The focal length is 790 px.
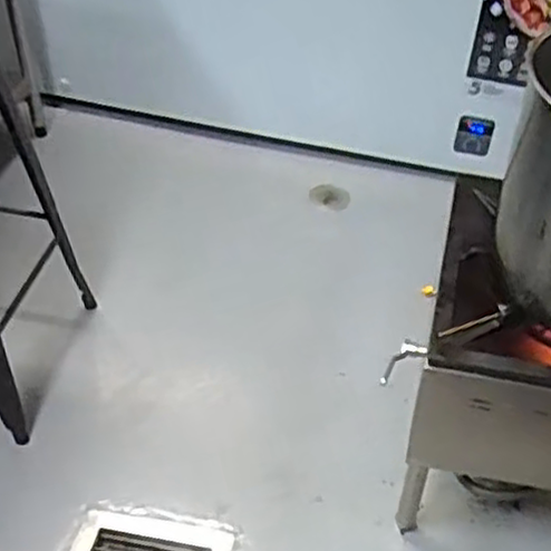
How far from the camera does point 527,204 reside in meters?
1.170

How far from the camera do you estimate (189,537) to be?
1.519m

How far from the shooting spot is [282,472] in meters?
1.641

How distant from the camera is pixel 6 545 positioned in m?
1.568

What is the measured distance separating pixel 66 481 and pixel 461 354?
931 mm

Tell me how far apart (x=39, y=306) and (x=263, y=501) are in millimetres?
754

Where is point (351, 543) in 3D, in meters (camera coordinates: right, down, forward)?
(0.147, 0.521, 1.484)

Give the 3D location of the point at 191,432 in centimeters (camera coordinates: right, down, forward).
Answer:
(-17.9, 33.9, 170.7)

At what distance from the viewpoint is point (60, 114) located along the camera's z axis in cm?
253.5

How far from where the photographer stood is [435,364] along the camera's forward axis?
3.846 feet

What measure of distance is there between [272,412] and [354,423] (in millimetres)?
178

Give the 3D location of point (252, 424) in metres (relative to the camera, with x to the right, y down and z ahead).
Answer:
(-0.048, 0.322, 1.693)

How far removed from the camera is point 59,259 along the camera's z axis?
1.856m

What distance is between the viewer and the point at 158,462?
1.706m

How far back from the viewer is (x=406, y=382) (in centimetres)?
167.4

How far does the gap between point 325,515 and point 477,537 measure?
30.4 cm

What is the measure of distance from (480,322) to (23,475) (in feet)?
3.386
